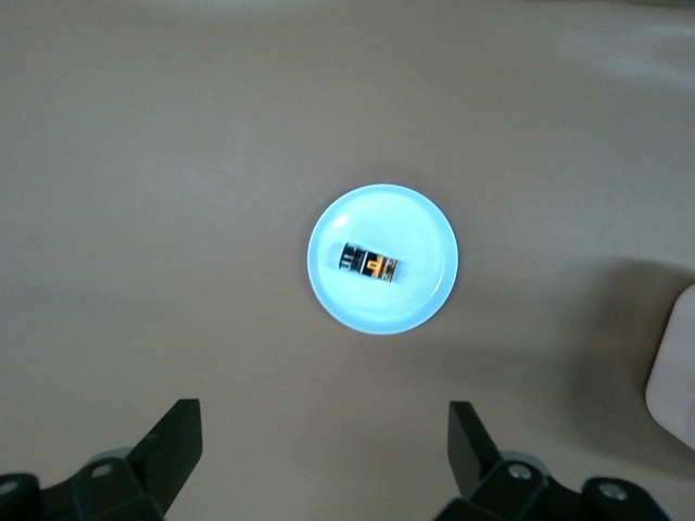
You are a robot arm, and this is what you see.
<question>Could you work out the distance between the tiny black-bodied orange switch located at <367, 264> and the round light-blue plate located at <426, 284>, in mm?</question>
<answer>Approximately 86 millimetres.</answer>
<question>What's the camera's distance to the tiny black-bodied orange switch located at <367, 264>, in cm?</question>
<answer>Approximately 50.0 centimetres.</answer>
